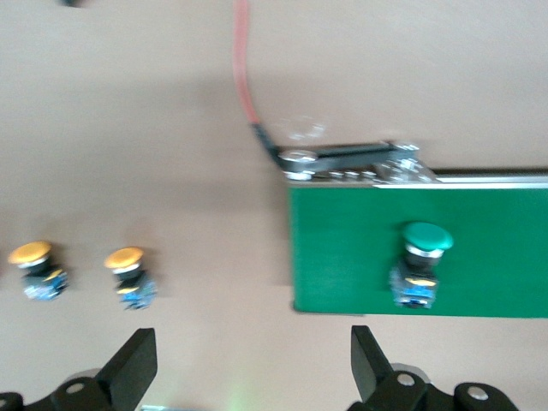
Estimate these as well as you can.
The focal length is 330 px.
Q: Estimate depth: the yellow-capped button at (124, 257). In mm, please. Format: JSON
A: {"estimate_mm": 419}
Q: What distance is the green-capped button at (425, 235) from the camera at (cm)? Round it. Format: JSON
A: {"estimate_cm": 30}
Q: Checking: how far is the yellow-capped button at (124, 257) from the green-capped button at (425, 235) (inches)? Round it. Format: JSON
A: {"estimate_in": 14}
